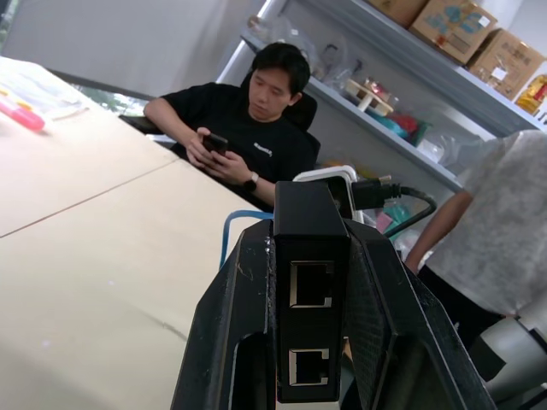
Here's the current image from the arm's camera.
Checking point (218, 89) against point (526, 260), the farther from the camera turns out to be point (218, 89).
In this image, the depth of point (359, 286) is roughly 7.3 centimeters.
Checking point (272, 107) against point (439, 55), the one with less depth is point (272, 107).
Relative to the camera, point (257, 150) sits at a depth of 117.7 centimeters.
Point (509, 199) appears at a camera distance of 93.1 centimeters.
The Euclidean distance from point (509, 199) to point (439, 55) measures 80.6 centimeters.
